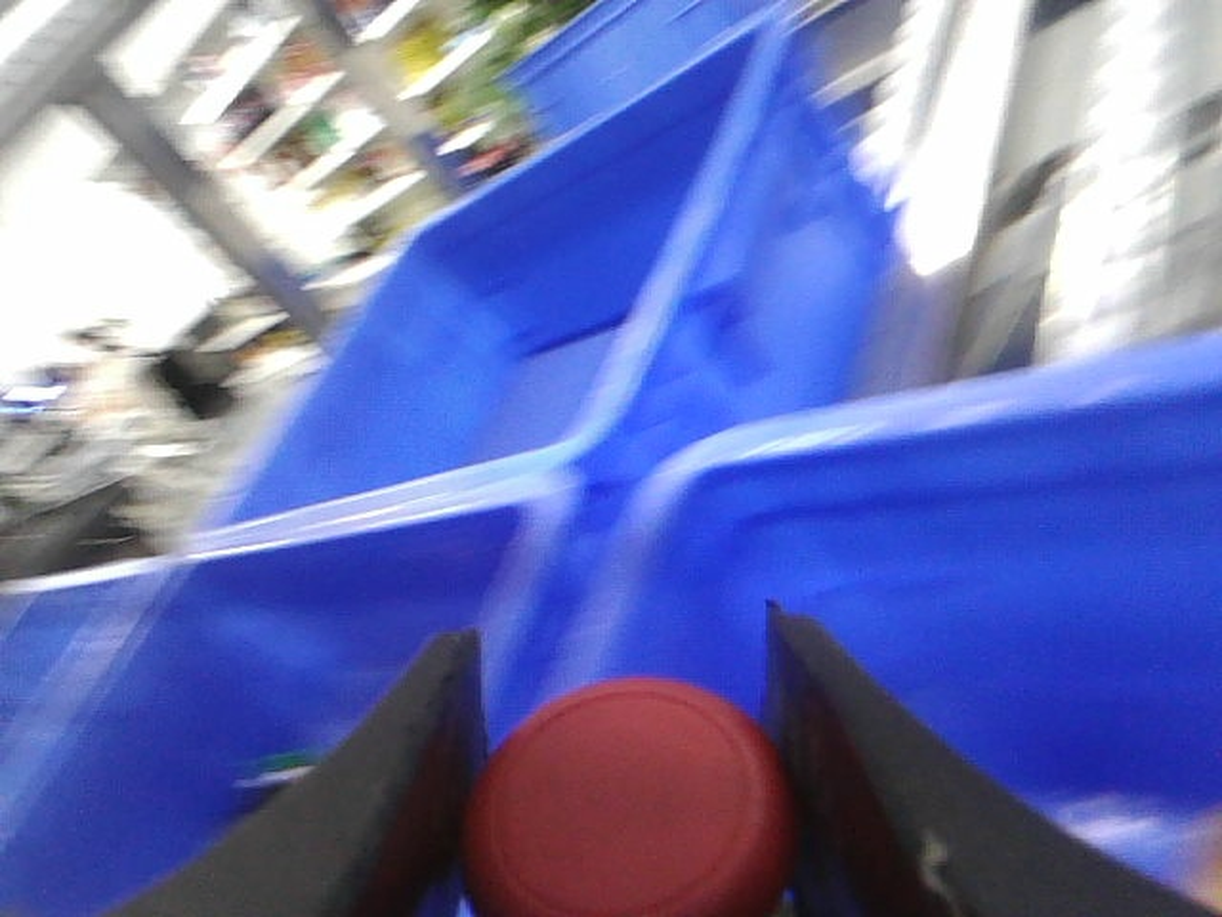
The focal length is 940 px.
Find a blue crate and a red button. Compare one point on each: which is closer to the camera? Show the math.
Blue crate: at (1003, 539), depth ≈ 29.1 cm
Red button: at (634, 801), depth ≈ 9.4 cm
Comparison: 9.4 < 29.1
Closer: red button
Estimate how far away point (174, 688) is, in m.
0.640
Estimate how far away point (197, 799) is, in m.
0.638
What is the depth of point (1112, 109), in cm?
58.6
